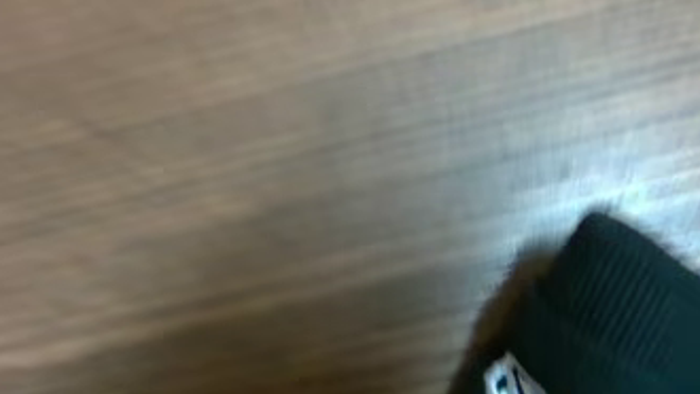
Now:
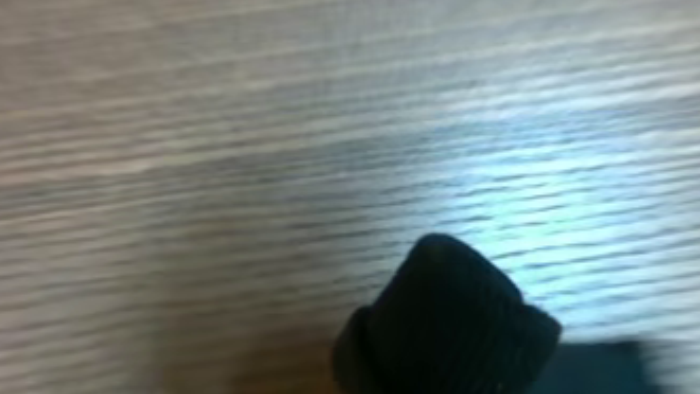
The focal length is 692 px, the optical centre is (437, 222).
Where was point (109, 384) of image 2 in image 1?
out of view
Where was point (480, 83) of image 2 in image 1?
[576, 172]
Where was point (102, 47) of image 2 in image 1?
[11, 175]
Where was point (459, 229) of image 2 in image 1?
out of view
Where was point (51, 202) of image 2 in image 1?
out of view
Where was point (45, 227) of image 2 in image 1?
out of view
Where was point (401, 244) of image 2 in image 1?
out of view
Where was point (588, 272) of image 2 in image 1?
out of view
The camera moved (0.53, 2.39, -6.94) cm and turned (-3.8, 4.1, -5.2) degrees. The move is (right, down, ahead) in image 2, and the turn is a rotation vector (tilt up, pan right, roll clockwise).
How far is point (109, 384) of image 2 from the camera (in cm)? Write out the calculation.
Same point in image 1: out of view, so can't triangulate
Depth by eye ≈ 18.4 cm
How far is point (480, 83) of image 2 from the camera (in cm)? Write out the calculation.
Same point in image 1: (576, 172)
Lens distortion: small
With the camera's turn undone = (576, 172) rotated by (3.8, -4.1, 5.2) degrees = (532, 137)
Disparity in y = 137 − 83 = 54 px
Pixels from centre = 137 − 222 = -85 px
Depth = (focal length × move down − pixels from centre × move ahead) ÷ disparity = (692 × 2.39 − (-85) × (-6.94)) ÷ 54 = (1653.88 − 589.9) ÷ 54 = 1063.98 ÷ 54 = 19.7 cm
